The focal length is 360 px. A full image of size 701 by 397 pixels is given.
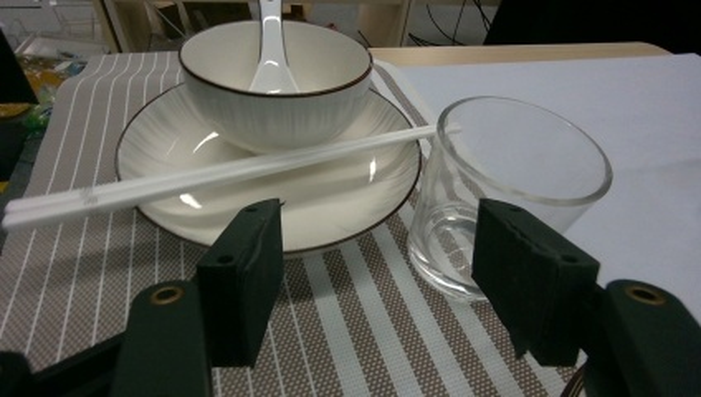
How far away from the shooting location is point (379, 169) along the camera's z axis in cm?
24.4

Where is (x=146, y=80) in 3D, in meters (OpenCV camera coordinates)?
(-0.187, -0.109, 0.327)

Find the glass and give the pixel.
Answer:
[508, 194]

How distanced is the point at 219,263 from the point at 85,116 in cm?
28.1

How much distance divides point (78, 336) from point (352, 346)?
0.125 metres

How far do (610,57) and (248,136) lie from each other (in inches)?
22.64

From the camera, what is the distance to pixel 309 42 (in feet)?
0.835

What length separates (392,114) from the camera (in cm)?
25.9

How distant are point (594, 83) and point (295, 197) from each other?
379 millimetres

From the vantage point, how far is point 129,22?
145.1cm

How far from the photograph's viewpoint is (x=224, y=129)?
199mm

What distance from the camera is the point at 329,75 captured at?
0.254 meters

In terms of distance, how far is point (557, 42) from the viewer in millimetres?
1409

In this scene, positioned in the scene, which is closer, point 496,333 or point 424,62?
point 496,333

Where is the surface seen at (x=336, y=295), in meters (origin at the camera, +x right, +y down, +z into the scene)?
(-0.007, 0.050, 0.188)

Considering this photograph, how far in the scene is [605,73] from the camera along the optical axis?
1.392 feet

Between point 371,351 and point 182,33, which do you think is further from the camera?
point 182,33

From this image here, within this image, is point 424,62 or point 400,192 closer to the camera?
point 400,192
